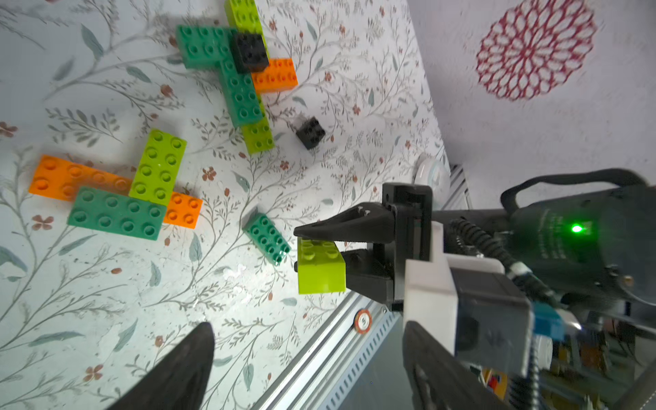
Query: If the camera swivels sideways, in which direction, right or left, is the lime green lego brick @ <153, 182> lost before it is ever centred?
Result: right
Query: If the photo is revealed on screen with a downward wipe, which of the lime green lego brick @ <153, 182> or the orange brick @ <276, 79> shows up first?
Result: the orange brick
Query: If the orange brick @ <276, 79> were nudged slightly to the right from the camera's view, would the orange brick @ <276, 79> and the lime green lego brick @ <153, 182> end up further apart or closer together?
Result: further apart
